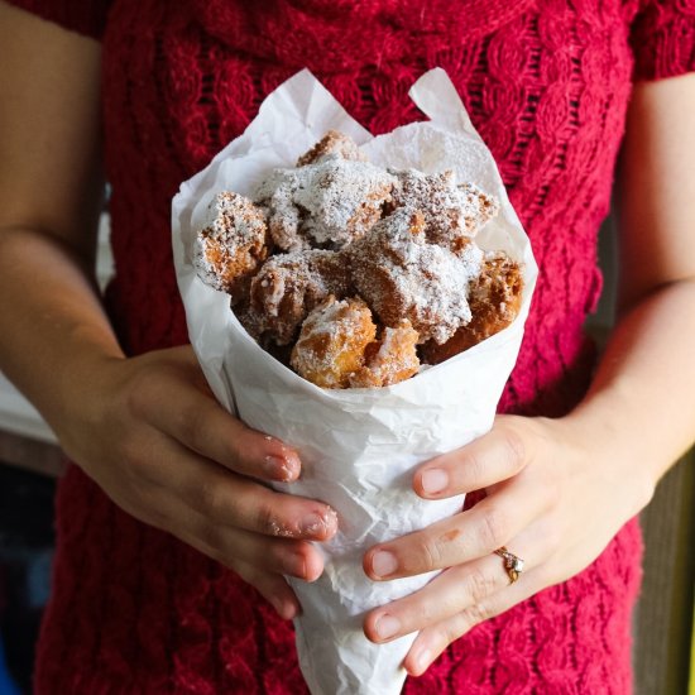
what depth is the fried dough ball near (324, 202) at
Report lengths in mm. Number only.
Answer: 581
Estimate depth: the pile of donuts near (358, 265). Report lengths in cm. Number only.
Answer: 58.0
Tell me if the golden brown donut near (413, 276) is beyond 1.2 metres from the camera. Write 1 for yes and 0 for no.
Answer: 0
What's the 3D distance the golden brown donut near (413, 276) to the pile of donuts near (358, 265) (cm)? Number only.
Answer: 3.1
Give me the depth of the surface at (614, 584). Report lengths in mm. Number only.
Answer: 805
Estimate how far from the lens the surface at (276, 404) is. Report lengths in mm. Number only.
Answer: 573
